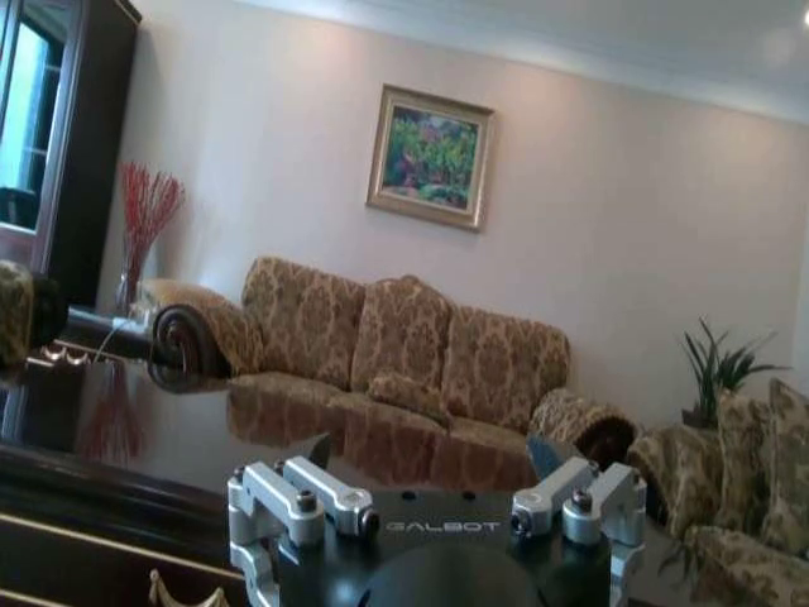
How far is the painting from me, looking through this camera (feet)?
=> roughly 9.5 feet
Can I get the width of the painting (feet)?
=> roughly 2.5 feet
